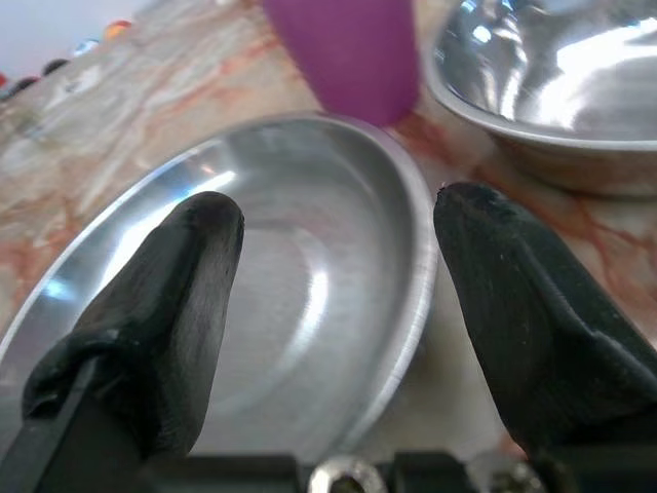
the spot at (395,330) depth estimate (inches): 4.8
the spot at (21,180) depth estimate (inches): 16.0
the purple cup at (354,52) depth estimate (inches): 7.0
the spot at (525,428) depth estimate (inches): 2.6
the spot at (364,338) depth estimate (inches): 5.7
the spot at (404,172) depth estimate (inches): 5.7
